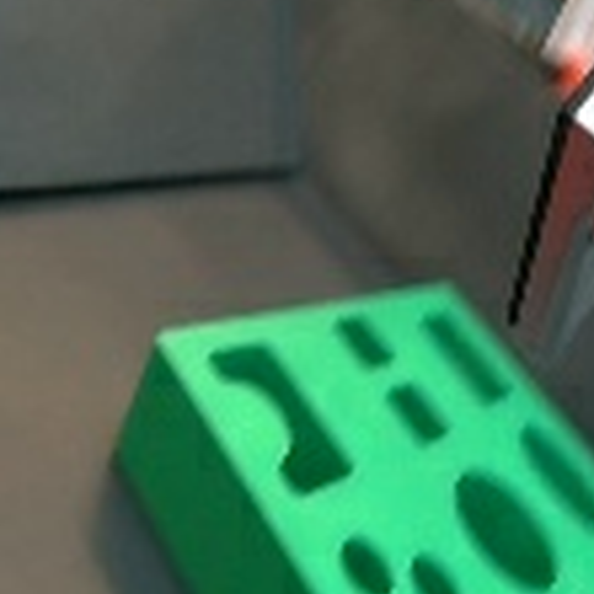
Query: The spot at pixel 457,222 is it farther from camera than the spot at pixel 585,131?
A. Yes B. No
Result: A.
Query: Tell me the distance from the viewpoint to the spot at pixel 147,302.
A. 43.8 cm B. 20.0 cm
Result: A.
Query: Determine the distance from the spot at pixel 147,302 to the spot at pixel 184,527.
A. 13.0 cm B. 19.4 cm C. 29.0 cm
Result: A.
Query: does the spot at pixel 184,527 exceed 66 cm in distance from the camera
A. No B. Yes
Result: A.
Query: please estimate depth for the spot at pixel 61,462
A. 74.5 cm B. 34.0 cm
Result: B.
